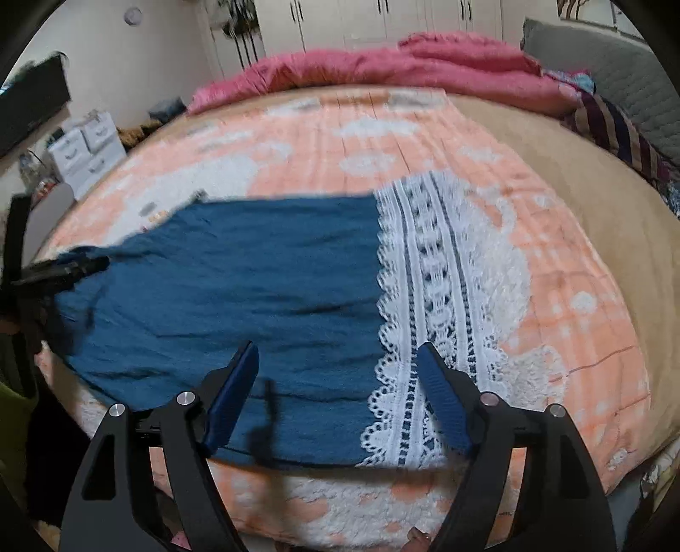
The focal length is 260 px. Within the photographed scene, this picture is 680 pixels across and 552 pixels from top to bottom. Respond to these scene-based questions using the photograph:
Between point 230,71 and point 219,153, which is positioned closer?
point 219,153

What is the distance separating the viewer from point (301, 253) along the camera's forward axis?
186mm

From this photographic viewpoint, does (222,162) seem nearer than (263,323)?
No

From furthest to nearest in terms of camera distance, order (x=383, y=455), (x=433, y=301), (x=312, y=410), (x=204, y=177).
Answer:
1. (x=204, y=177)
2. (x=433, y=301)
3. (x=312, y=410)
4. (x=383, y=455)

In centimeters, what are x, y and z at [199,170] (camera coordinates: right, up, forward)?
(-24.2, 19.1, 38.2)

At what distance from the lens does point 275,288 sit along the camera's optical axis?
16.8 cm

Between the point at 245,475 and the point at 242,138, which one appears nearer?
the point at 245,475

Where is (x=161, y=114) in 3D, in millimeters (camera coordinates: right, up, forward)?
(-1569, 1472, 1567)

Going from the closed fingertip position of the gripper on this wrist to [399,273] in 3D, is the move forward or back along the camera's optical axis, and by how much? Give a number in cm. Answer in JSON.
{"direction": "forward", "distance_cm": 2.9}

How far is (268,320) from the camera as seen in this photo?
153 millimetres

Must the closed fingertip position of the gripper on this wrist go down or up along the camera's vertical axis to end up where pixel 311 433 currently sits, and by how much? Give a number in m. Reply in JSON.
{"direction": "down", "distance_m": 0.037}

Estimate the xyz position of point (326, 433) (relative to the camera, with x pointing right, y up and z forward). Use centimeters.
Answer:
(-0.6, -7.4, 10.8)

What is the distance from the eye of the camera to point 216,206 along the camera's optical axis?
253 mm

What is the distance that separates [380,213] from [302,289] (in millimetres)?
91

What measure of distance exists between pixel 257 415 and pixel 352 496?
66 mm

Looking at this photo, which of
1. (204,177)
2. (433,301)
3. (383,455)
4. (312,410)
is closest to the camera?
(383,455)

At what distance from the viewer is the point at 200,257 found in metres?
0.21

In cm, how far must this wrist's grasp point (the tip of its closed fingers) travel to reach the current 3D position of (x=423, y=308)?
5.1

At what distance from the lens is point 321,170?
300mm

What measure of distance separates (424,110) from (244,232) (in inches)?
17.86

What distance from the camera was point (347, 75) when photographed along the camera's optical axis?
721mm

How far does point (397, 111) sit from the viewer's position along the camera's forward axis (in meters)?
0.44

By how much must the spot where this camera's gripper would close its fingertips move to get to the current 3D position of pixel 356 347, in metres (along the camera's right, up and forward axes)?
(0.009, 0.000, 0.007)

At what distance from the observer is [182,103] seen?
1728mm

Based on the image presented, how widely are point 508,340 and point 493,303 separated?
0.03 meters

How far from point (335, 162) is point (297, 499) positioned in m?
0.34

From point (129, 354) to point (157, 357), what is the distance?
0.04 metres
